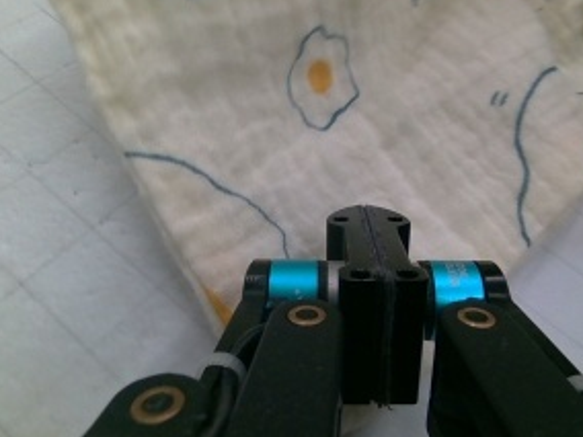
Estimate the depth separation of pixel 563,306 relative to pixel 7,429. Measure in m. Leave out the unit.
0.026
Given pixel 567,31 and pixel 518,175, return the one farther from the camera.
pixel 567,31
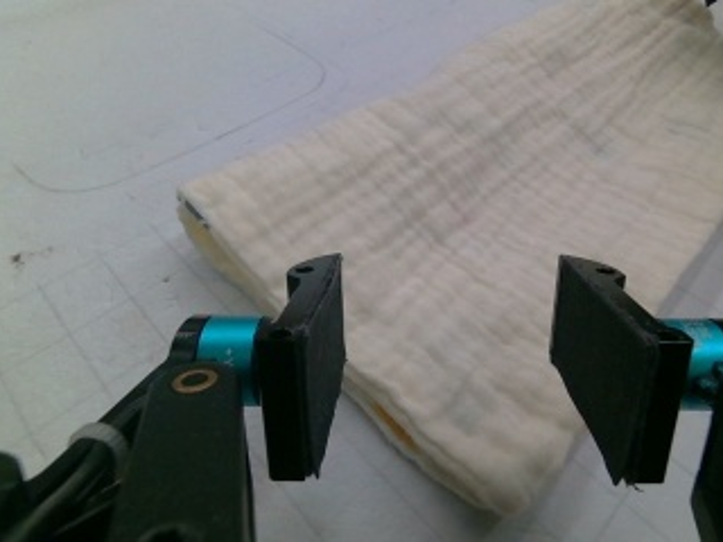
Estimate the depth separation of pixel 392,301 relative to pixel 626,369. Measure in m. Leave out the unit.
0.086
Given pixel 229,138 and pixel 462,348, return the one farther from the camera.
pixel 229,138
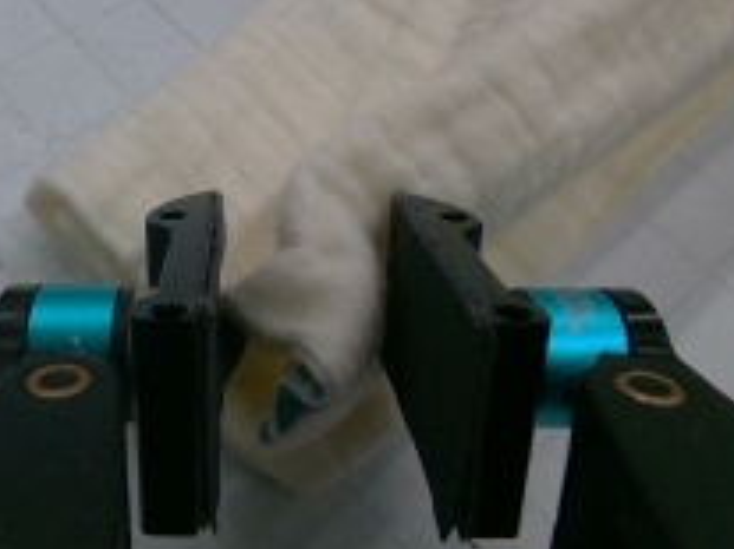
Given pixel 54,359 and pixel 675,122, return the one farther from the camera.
pixel 675,122
